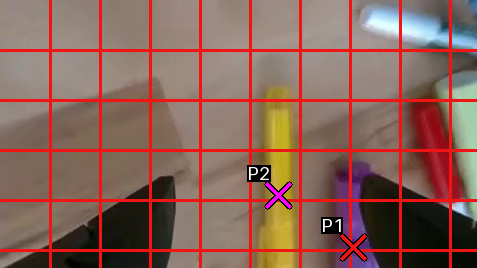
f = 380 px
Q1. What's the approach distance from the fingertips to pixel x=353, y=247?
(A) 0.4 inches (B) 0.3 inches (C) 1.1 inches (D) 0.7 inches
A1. (C)

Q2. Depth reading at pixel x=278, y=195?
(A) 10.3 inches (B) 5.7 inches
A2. (B)

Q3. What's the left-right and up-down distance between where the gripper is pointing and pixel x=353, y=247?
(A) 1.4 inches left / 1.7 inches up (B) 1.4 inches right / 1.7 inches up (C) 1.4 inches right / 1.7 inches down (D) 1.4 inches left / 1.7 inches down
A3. (C)

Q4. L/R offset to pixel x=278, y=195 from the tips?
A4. 0.2 inches right

